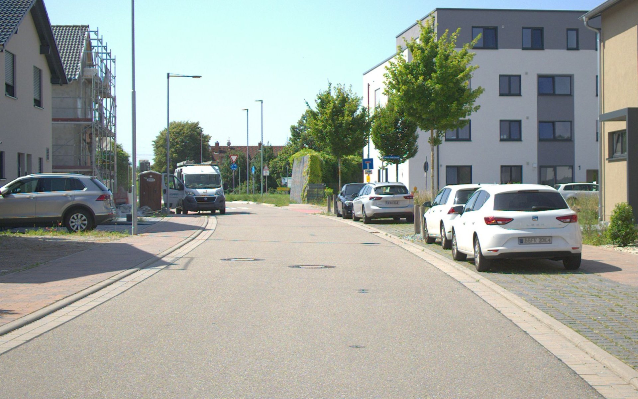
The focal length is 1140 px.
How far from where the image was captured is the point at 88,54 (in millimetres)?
49433

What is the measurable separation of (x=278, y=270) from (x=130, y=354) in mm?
9439

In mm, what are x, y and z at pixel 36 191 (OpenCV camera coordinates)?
(-7577, -116, 30783)

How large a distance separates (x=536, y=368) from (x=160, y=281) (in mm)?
8429

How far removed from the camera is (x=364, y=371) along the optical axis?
920 centimetres

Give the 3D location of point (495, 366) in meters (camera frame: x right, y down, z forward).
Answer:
(1.51, 1.44, 9.64)

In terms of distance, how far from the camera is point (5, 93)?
33.6m

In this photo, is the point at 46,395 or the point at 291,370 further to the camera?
the point at 291,370

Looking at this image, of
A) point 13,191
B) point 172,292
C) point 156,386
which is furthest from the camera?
point 13,191

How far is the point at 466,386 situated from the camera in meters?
8.57

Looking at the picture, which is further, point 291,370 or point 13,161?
point 13,161

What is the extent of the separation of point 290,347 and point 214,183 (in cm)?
4508

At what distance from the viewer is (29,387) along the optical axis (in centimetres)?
831

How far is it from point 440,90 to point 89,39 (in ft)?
77.8

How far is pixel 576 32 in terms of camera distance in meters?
72.1

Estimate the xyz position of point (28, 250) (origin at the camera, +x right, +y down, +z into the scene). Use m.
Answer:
(-5.89, 1.11, 23.22)

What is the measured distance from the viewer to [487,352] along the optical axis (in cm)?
1049

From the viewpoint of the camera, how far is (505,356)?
33.4 feet

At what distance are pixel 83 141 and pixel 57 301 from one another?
37.0m

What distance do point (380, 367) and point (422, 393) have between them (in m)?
1.18

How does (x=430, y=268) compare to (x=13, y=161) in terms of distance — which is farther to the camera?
(x=13, y=161)

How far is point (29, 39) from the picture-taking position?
36911 mm

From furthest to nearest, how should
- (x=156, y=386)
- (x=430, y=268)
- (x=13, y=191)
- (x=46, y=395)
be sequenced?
1. (x=13, y=191)
2. (x=430, y=268)
3. (x=156, y=386)
4. (x=46, y=395)
